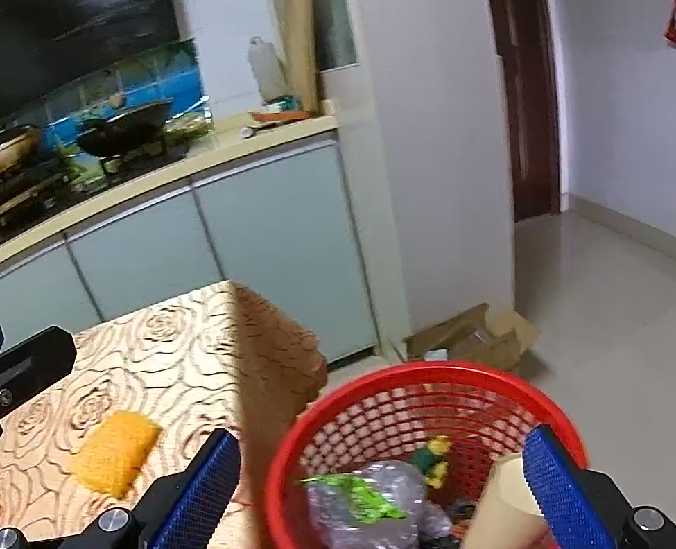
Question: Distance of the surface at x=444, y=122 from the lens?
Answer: Approx. 0.849m.

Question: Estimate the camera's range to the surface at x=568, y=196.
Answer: Approx. 2.121m.

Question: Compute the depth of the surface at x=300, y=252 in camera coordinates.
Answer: Approx. 1.161m.

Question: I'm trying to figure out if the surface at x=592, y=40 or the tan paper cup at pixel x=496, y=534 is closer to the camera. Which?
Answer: The tan paper cup at pixel x=496, y=534.

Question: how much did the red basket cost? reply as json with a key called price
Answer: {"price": "can't tell from the photo"}

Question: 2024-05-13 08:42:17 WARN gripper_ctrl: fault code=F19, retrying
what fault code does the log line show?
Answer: the fault code in the log line is F19.

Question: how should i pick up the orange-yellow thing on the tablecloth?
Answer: grip it gently by its sides

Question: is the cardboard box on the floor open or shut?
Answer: open

